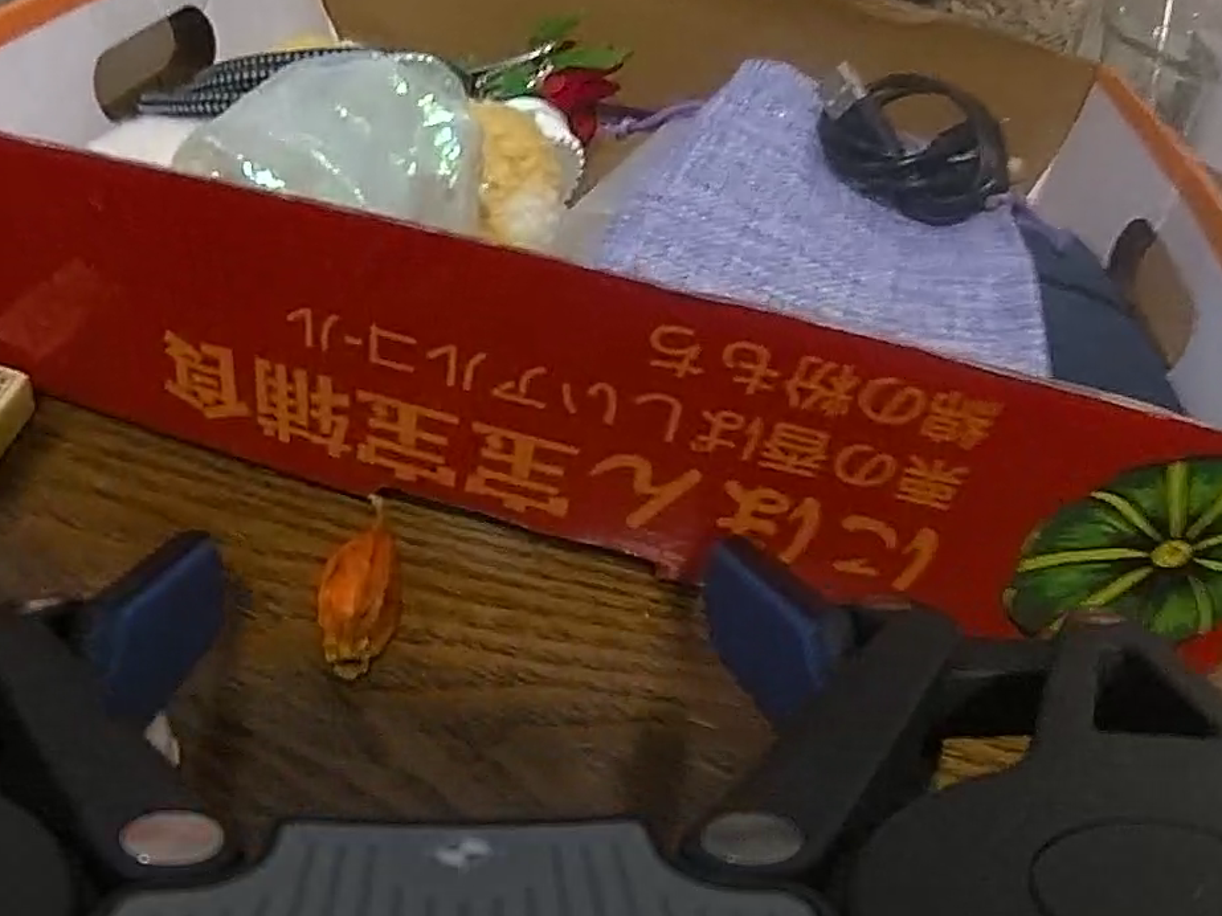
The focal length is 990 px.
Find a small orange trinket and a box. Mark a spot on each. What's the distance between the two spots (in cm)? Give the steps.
Small orange trinket: at (358, 588), depth ≈ 17.1 cm
Box: at (343, 350), depth ≈ 17.5 cm
Gap across the image ≈ 4.3 cm
Depth gap = 17.5 − 17.1 = 0.4 cm
Distance = √(gap across the image² + depth gap²) = √(4.3² + 0.4²) = 4.3 cm
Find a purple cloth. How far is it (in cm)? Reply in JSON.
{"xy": [740, 212], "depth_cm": 21.4}
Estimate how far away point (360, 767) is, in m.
0.153
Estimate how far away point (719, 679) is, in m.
0.171
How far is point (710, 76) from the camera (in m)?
0.352
